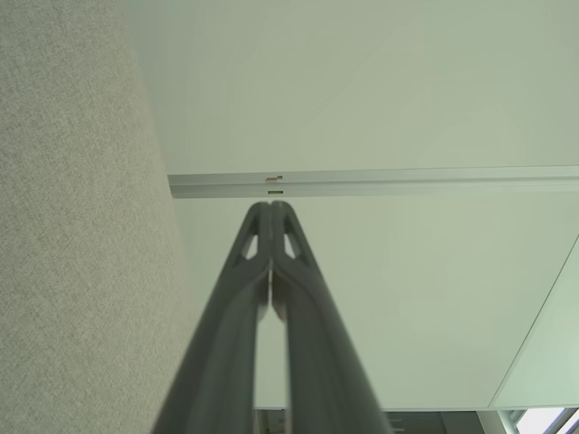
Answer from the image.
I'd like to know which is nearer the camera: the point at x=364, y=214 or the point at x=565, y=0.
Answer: point at x=565, y=0
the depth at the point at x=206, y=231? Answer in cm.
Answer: 90.3
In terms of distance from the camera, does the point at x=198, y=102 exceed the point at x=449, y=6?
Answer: yes
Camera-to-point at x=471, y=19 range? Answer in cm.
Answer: 61.3
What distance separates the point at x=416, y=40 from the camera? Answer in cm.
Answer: 63.4
